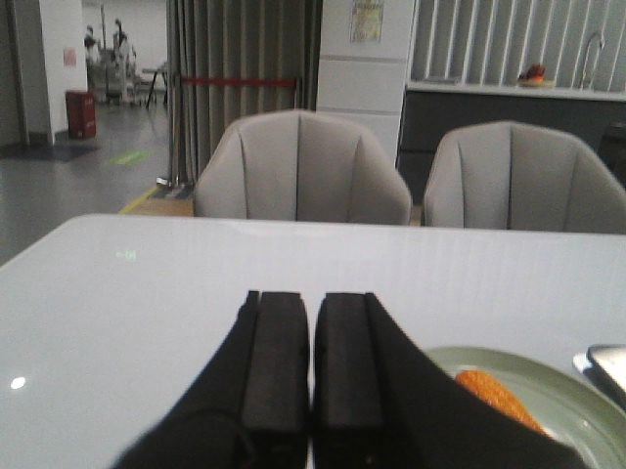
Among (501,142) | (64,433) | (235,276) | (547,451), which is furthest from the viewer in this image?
(501,142)

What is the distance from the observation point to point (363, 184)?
1.121m

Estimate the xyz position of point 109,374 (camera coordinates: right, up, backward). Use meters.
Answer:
(-0.187, -0.148, -0.440)

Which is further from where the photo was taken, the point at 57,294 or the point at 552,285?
the point at 552,285

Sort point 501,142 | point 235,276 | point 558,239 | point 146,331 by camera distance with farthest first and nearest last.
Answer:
point 501,142 → point 558,239 → point 235,276 → point 146,331

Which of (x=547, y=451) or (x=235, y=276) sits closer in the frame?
(x=547, y=451)

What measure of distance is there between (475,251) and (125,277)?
0.538m

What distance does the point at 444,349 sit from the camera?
457mm

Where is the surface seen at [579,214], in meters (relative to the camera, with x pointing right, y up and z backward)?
(0.622, -0.004, -1.132)

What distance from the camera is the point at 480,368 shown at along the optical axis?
453 mm

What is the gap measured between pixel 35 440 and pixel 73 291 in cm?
25.5

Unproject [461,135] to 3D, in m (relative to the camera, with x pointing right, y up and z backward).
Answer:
(0.366, 0.192, -1.196)

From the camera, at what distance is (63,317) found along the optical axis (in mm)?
531

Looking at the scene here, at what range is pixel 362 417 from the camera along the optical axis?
0.077 m

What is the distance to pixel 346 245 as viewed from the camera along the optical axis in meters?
0.787

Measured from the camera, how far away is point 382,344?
0.088 metres

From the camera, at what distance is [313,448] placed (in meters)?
0.081

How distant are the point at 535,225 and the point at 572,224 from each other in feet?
0.260

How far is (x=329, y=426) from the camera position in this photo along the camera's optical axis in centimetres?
7.5

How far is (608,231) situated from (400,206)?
47.4 centimetres

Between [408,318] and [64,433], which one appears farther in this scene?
[408,318]

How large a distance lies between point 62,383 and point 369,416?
0.434 meters

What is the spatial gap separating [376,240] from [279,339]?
73.1 centimetres
